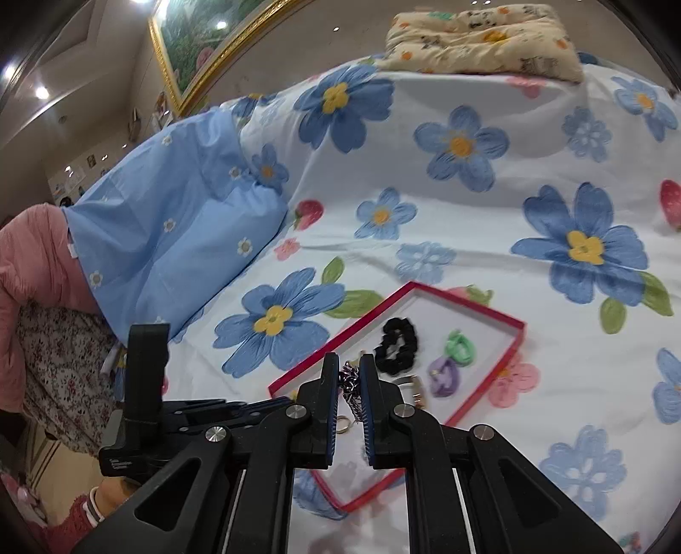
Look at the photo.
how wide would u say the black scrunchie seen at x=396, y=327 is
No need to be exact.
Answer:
5cm.
